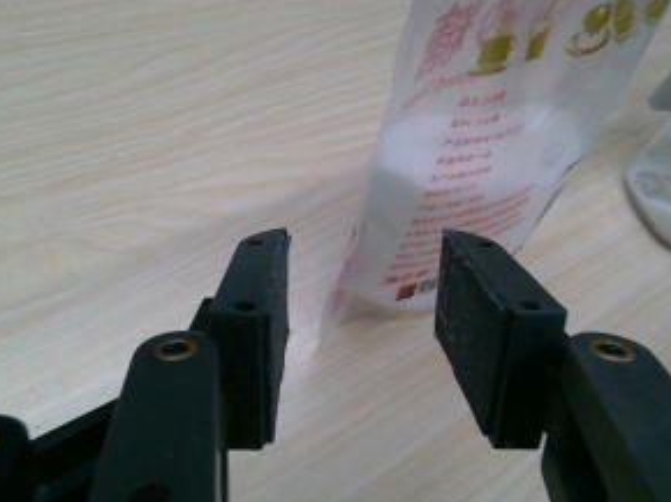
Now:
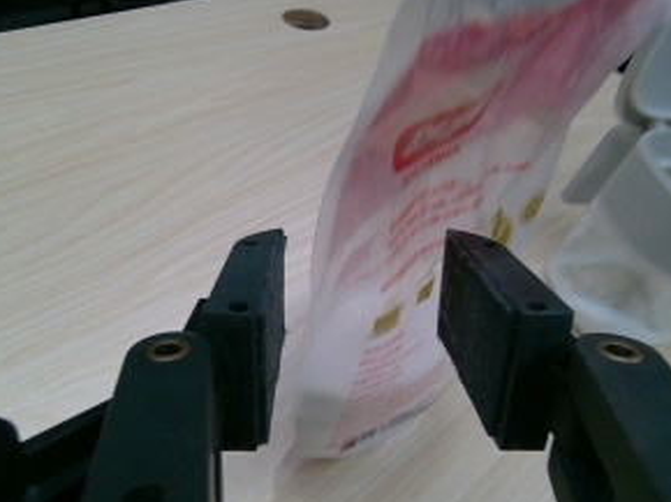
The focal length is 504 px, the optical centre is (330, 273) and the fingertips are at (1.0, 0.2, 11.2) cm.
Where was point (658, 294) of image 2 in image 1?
out of view
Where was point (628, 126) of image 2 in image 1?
out of view
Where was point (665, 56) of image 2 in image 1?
out of view
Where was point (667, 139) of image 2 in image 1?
out of view
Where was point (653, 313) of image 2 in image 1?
out of view
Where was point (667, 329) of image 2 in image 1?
out of view
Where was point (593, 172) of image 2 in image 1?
out of view
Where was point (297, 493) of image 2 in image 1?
[343, 344]
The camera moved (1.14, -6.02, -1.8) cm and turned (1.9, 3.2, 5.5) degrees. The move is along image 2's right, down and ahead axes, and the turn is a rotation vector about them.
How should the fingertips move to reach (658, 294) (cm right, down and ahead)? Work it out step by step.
In image 1: out of view, so can't triangulate
Depth by eye ≈ 26.5 cm
Right of the camera ≈ 17.4 cm
Down from the camera ≈ 1.1 cm
Offset = (right, down, depth) - fingertips = (17.4, 1.1, 26.5) - (1.0, 0.2, 11.2) = (16.4, 0.9, 15.3) cm
Between the fingers? no
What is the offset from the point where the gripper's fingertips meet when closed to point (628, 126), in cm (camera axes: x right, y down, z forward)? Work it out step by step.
In image 1: out of view, so can't triangulate
Depth by eye ≈ 27.3 cm
Right of the camera ≈ 16.3 cm
Down from the camera ≈ -8.1 cm
Offset = (right, down, depth) - fingertips = (16.3, -8.1, 27.3) - (1.0, 0.2, 11.2) = (15.3, -8.3, 16.1) cm
Between the fingers? no
